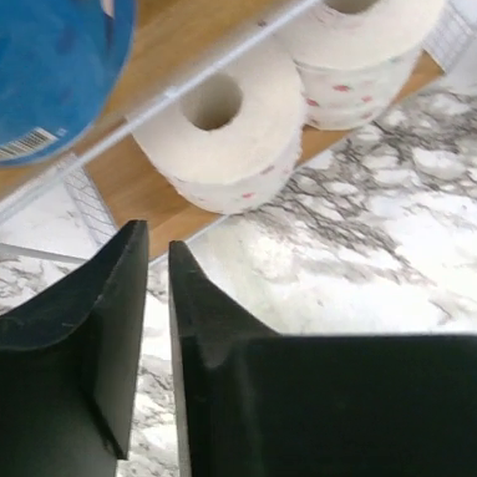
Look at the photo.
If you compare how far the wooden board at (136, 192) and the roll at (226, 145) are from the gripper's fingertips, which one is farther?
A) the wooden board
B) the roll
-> A
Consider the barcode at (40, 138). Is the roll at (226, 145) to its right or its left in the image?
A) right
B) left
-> A
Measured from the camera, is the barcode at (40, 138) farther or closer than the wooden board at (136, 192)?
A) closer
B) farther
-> A
